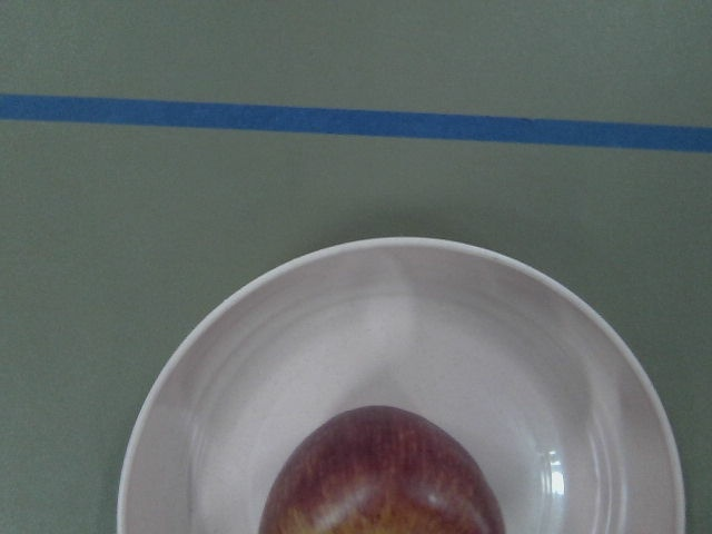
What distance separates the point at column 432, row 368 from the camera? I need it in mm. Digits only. 200
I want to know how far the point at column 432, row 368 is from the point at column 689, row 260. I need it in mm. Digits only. 112
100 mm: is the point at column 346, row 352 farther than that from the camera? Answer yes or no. yes
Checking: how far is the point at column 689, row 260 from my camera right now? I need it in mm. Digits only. 205
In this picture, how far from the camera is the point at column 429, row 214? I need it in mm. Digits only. 204
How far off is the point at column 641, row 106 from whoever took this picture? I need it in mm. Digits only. 204
